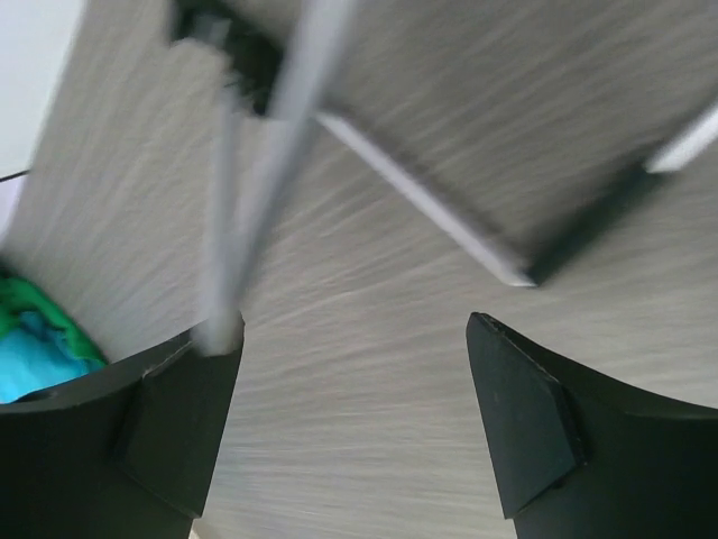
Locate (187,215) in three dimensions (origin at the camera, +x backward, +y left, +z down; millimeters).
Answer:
(-270, 107, -33)

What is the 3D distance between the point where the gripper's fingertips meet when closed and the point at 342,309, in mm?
82

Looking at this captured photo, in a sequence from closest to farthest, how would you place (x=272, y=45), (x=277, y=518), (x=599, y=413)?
(x=599, y=413) < (x=272, y=45) < (x=277, y=518)

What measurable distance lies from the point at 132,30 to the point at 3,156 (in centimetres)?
19.2

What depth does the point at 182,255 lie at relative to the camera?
11.60 inches

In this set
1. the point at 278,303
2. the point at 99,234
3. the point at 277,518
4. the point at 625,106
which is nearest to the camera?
the point at 625,106

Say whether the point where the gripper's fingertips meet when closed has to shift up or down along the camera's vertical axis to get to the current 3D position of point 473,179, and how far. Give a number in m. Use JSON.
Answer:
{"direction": "up", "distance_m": 0.051}

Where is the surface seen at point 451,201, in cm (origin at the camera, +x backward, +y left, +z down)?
(-17.0, -3.5, -2.6)

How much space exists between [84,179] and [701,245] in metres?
0.37

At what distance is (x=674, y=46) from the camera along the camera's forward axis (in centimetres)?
11.5

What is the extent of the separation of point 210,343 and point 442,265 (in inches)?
4.05

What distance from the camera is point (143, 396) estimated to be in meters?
0.08

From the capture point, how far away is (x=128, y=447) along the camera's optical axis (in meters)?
0.08

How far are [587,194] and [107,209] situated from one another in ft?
1.05

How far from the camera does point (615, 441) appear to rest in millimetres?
63

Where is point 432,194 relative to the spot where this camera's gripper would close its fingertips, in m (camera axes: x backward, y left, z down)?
(-0.023, -0.031, -0.047)

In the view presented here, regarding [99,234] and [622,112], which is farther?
[99,234]

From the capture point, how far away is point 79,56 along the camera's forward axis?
0.26 m

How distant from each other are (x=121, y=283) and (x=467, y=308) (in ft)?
1.01

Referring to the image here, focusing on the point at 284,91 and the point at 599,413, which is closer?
the point at 599,413

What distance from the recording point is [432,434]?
0.24m

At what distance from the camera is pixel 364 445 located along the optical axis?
0.28 meters

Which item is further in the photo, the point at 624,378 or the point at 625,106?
the point at 624,378

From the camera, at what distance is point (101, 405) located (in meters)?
0.07

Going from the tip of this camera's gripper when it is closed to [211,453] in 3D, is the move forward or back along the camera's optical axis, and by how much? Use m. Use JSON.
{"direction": "back", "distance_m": 0.029}

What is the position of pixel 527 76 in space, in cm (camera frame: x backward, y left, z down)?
(-13.6, -5.2, -6.0)

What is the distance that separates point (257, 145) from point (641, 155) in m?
0.16
